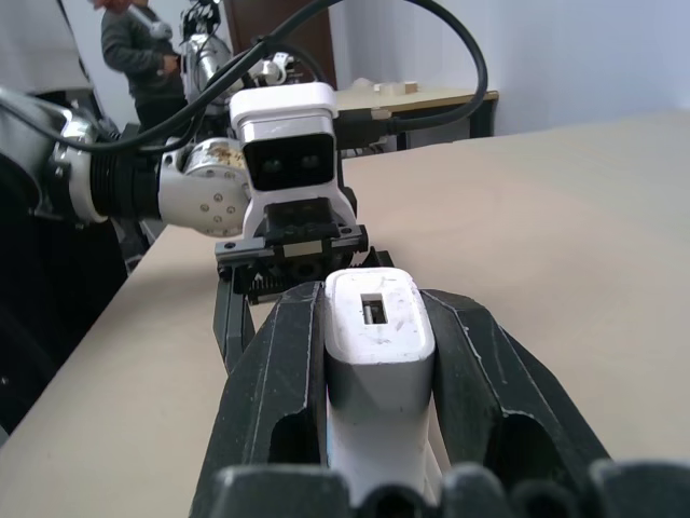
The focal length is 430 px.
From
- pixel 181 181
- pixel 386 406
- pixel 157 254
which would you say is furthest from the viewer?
pixel 157 254

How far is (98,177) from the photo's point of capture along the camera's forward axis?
271 millimetres

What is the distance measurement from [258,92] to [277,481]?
176mm

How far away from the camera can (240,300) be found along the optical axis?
204 mm

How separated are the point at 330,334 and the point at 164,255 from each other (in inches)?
13.69

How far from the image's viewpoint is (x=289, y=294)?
0.088m

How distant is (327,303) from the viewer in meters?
0.093

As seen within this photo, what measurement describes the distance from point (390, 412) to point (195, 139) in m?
0.254

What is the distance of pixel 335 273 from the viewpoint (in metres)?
0.102

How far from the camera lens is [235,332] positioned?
0.185m

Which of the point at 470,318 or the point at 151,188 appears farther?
the point at 151,188

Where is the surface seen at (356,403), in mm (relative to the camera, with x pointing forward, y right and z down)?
(84, 3, 29)

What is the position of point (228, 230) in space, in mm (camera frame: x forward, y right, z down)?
(301, -79, -19)

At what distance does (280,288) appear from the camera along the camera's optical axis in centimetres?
21.8

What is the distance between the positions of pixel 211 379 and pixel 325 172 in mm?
117

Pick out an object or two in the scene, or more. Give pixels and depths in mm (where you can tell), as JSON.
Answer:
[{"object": "person", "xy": [139, 42]}, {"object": "white charger", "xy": [377, 351], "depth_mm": 81}]

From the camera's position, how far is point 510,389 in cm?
6.2

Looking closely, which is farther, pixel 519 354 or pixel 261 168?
pixel 261 168
